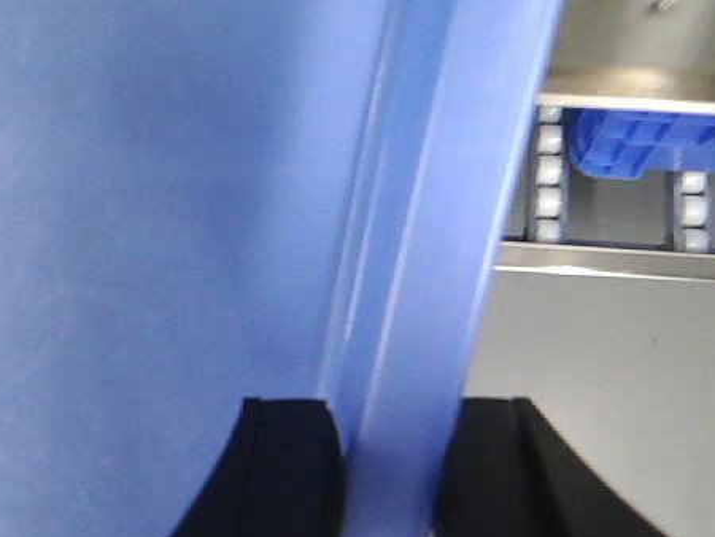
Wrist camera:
the spot at pixel (166, 242) depth (from camera)	7in
distance from camera to the spot at pixel (194, 232)	7in
the spot at pixel (558, 331) depth value	42in
estimated 3D distance, the spot at pixel (658, 472) to the spot at pixel (558, 331)	9in
